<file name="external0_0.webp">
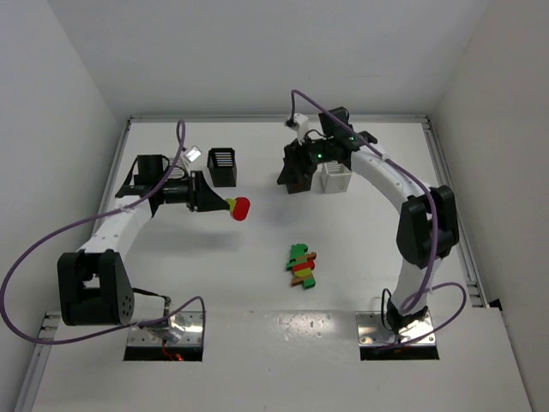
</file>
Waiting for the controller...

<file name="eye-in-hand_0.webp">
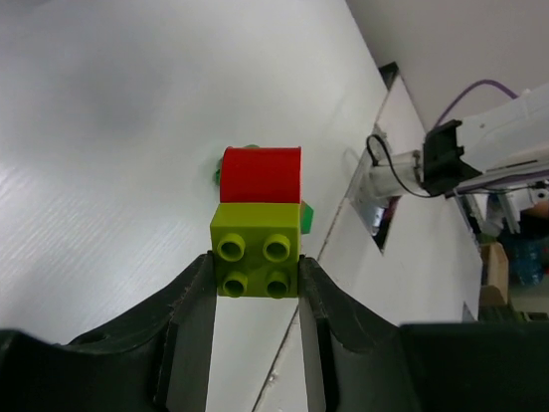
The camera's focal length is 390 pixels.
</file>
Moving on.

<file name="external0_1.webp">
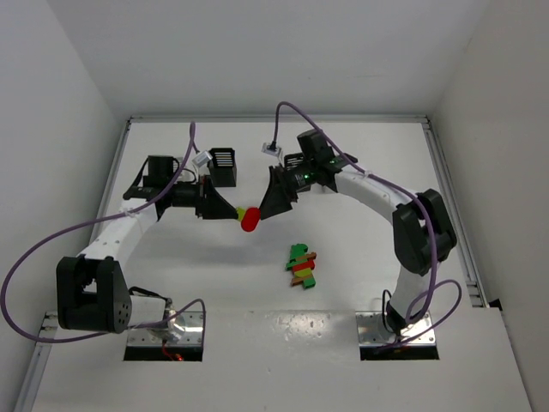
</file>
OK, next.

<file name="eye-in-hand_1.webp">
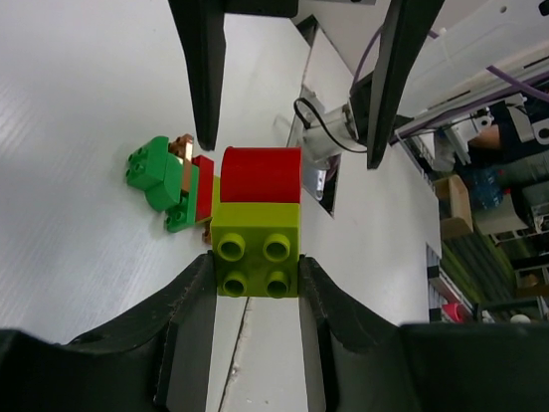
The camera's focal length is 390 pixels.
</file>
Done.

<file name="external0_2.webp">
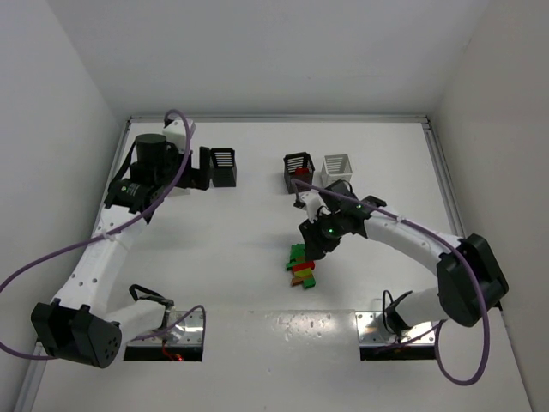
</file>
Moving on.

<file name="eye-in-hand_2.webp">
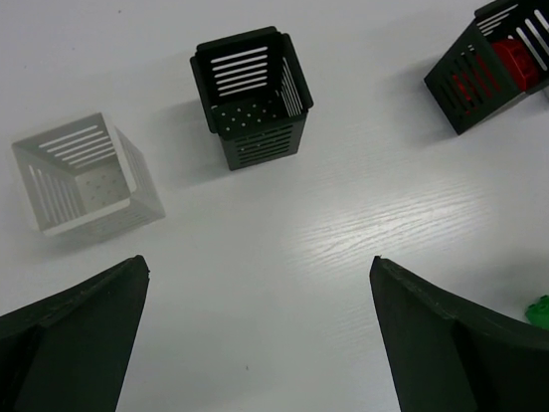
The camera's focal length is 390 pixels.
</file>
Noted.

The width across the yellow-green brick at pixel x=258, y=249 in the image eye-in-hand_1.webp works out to 31 mm.
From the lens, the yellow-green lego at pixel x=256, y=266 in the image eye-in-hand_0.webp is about 143 mm away.
